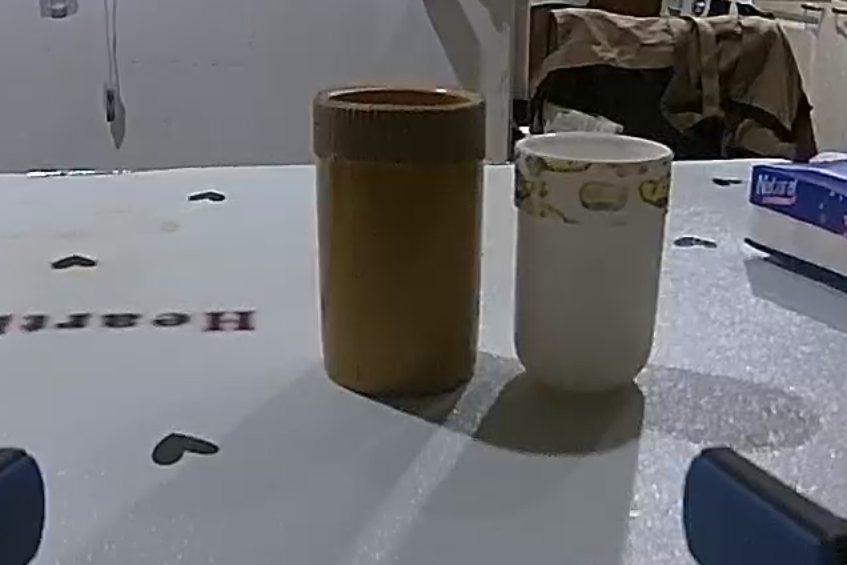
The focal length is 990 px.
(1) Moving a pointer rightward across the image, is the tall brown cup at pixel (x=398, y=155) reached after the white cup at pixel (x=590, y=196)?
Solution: no
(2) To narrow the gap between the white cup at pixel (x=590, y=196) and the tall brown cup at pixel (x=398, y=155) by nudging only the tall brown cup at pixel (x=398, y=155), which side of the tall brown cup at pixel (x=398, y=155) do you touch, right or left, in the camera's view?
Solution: left
